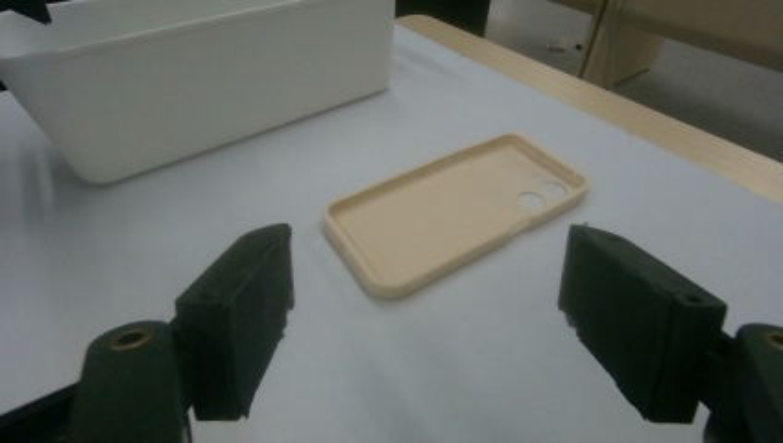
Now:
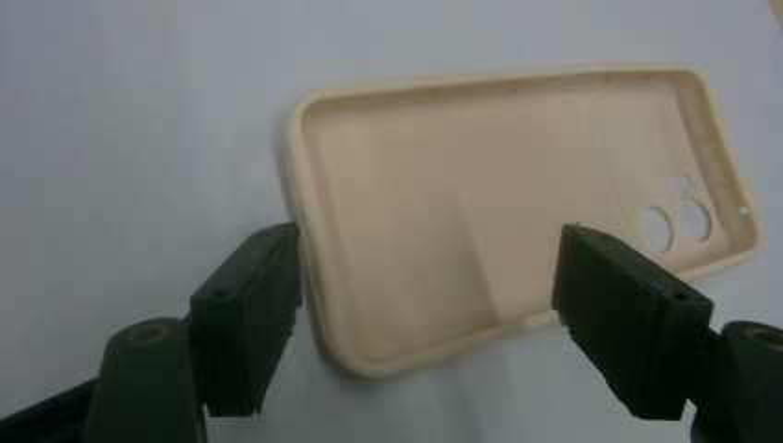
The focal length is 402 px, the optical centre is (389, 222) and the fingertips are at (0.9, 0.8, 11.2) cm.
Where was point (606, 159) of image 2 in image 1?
[487, 183]
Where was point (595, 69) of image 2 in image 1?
[459, 150]
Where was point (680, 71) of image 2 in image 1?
[505, 136]
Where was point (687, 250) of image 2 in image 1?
[557, 202]
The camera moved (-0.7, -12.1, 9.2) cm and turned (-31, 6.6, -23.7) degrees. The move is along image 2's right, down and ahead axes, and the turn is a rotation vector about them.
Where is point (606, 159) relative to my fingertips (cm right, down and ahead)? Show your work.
Match in image 1: (487, 183)
Lens distortion: small
Without the rotation = (487, 183) rotated by (31, -6.6, 23.7) degrees = (512, -17)
Parallax in y = -17 - 159 = -176 px
Pixels from centre = -17 - 222 = -239 px
Depth = (focal length · move down - pixels from centre · move ahead) / parallax = (402 · (-12.1) - (-239) · 9.2) / (-176) = (-4864.2 - (-2198.8)) / (-176) = -2665.4 / (-176) = 15.1 cm
Right of the camera = (x - centre x) · depth / focal length = (606 - 389) · 15.1 / 402 = 8.2 cm
Down from the camera = (y - centre y) · depth / focal length = (159 - 222) · 15.1 / 402 = -2.4 cm
Offset = (right, down, depth) - fingertips = (8.2, -2.4, 15.1) - (0.9, 0.8, 11.2) = (7.3, -3.2, 3.9) cm
Between the fingers? no
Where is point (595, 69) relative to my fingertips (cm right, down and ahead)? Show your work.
Match in image 1: (459, 150)
Lens distortion: small
Without the rotation = (459, 150) rotated by (31, -6.6, 23.7) degrees = (506, -78)
Parallax in y = -78 - 69 = -147 px
Pixels from centre = -78 - 222 = -300 px
Depth = (focal length · move down - pixels from centre · move ahead) / parallax = (402 · (-12.1) - (-300) · 9.2) / (-147) = (-4864.2 - (-2760)) / (-147) = -2104.2 / (-147) = 14.3 cm
Right of the camera = (x - centre x) · depth / focal length = (595 - 389) · 14.3 / 402 = 7.3 cm
Down from the camera = (y - centre y) · depth / focal length = (69 - 222) · 14.3 / 402 = -5.4 cm
Offset = (right, down, depth) - fingertips = (7.3, -5.4, 14.3) - (0.9, 0.8, 11.2) = (6.4, -6.2, 3.1) cm
Between the fingers? no
